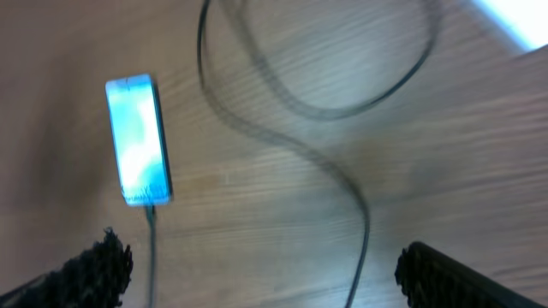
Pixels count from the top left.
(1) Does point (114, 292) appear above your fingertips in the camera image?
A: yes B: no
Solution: B
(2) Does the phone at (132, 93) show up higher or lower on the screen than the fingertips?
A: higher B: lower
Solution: A
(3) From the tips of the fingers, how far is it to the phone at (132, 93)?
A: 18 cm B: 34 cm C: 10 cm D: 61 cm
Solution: B
